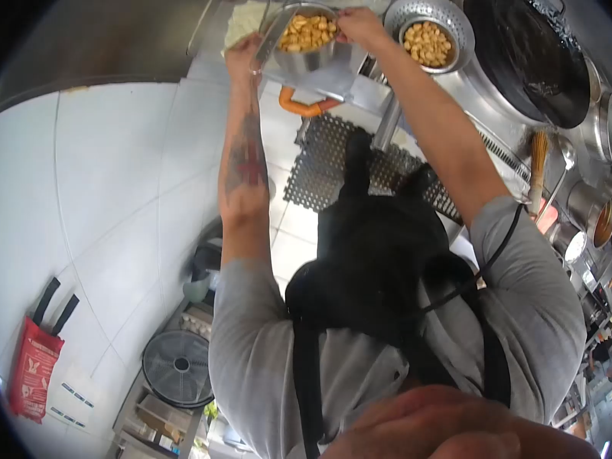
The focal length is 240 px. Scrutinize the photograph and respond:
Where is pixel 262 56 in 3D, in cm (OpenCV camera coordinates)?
(-7.3, -26.9, 28.6)

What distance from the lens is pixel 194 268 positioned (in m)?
1.22

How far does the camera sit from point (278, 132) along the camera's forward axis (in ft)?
4.24

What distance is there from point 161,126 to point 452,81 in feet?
2.81

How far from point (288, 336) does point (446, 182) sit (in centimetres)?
28.4

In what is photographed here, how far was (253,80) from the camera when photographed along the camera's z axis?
333 millimetres

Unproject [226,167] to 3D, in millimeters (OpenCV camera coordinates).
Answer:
(-129, -100, 355)

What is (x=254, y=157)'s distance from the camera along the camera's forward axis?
1.215ft

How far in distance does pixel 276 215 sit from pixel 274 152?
0.41m

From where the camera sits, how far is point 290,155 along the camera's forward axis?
1.34 meters

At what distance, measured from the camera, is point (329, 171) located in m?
1.35

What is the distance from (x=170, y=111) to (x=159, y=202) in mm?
328

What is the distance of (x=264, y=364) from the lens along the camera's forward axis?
0.20 meters

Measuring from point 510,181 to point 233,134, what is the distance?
2.281ft

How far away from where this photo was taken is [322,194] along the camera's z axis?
1.43m

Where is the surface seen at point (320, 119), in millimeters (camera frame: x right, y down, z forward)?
(71, -620, 1220)

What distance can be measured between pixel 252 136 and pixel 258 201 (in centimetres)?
10.9

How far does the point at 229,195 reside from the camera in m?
0.36
